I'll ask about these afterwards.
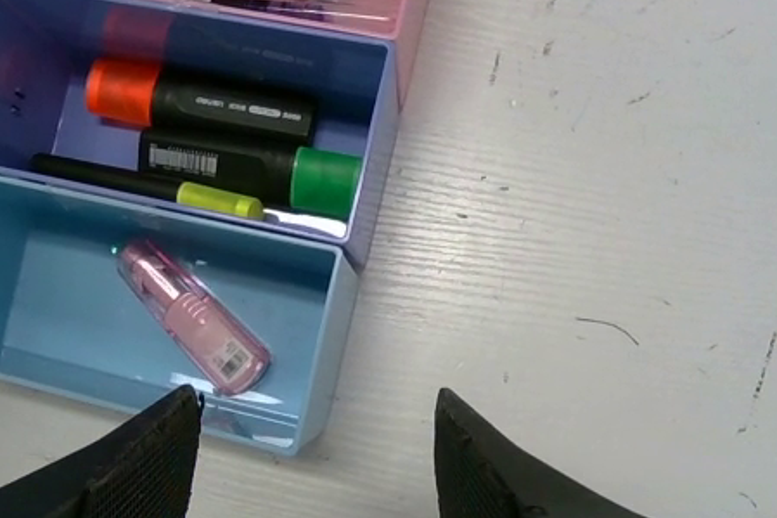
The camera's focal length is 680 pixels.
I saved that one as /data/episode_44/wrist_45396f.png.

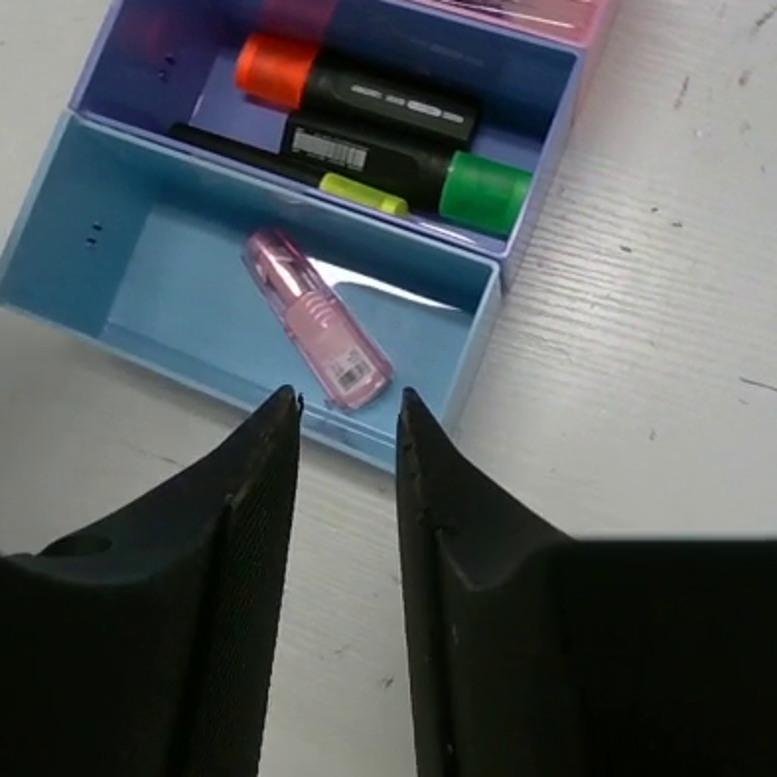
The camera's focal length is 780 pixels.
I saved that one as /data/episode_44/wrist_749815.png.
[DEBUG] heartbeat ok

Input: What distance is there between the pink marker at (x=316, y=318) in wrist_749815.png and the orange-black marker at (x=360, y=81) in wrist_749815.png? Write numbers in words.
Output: four inches
